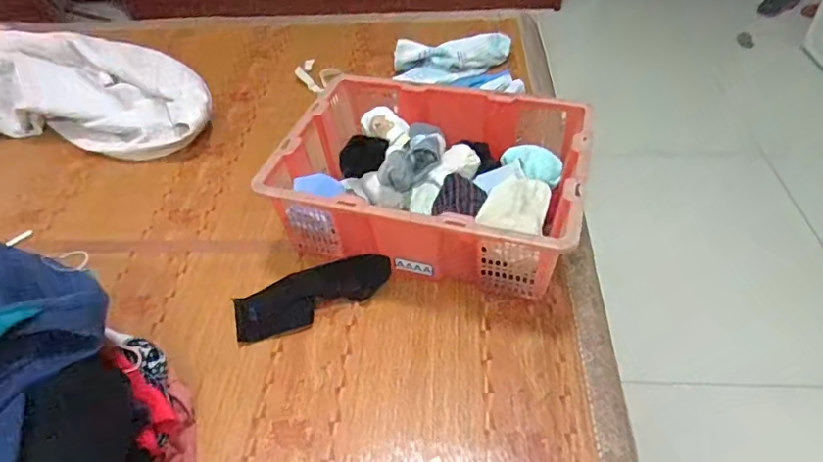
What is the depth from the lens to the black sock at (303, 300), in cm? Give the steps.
Opposite edges: (235, 321), (392, 269)
True span across the view ≈ 25.0 cm
Span in the image = √((392 − 235)² + (321 − 269)²) = 165 px
Focal length ≈ 540 px
Distance from the camera = focal length × true span / span in the image = 540 × 25.0 / 165 = 81.8 cm
